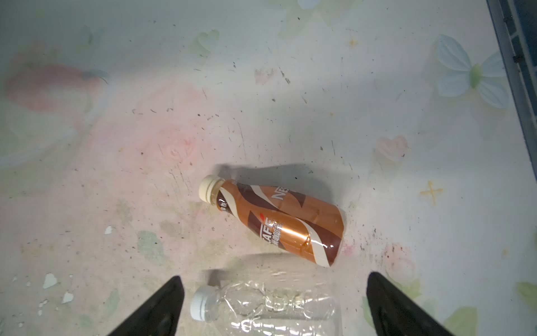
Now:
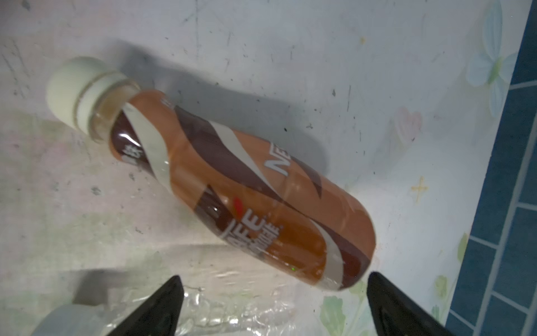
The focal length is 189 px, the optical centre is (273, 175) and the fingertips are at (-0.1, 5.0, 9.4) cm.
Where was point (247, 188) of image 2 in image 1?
[265, 208]
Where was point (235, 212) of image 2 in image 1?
[261, 220]
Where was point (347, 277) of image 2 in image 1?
[327, 249]
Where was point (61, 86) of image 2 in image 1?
[202, 188]
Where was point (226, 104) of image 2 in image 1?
[261, 175]
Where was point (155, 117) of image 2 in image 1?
[230, 189]
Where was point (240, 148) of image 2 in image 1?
[261, 192]
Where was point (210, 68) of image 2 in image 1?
[252, 161]
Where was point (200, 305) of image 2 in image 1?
[266, 294]
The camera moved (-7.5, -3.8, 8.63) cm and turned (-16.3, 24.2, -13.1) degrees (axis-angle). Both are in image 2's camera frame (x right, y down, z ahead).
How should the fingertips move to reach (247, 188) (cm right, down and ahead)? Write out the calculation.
In image 1: (265, 208)
Lens distortion: small
Corrected for the turn = (265, 208) rotated by (16.3, -24.2, 13.1) degrees = (177, 141)
Shift in x = 177 - 247 = -70 px
Pixels from centre = 177 - 273 = -96 px
Depth = (focal length × move right - pixels from centre × move ahead) / shift = (189 × (-7.5) - (-96) × 8.63) / (-70) = (-1417.5 - (-828.48)) / (-70) = -589.02 / (-70) = 8.4 cm
Right of the camera = (x - centre x) × depth / focal length = (247 - 273) × 8.4 / 189 = -1.2 cm
Down from the camera = (y - centre y) × depth / focal length = (188 - 175) × 8.4 / 189 = 0.6 cm
Offset = (right, down, depth) - fingertips = (-1.2, 0.6, 8.4) - (-0.1, 5.0, 9.4) = (-1.1, -4.4, -1.0) cm
Between the fingers? no
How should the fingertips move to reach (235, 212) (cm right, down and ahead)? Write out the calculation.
In image 1: (261, 220)
Lens distortion: small
Corrected for the turn = (261, 220) rotated by (16.3, -24.2, 13.1) degrees = (170, 153)
Shift in x = 170 - 235 = -65 px
Pixels from centre = 170 - 273 = -103 px
Depth = (focal length × move right - pixels from centre × move ahead) / shift = (189 × (-7.5) - (-103) × 8.63) / (-65) = (-1417.5 - (-888.89)) / (-65) = -528.61 / (-65) = 8.1 cm
Right of the camera = (x - centre x) × depth / focal length = (235 - 273) × 8.1 / 189 = -1.6 cm
Down from the camera = (y - centre y) × depth / focal length = (212 - 175) × 8.1 / 189 = 1.6 cm
Offset = (right, down, depth) - fingertips = (-1.6, 1.6, 8.1) - (-0.1, 5.0, 9.4) = (-1.5, -3.4, -1.3) cm
Between the fingers? no
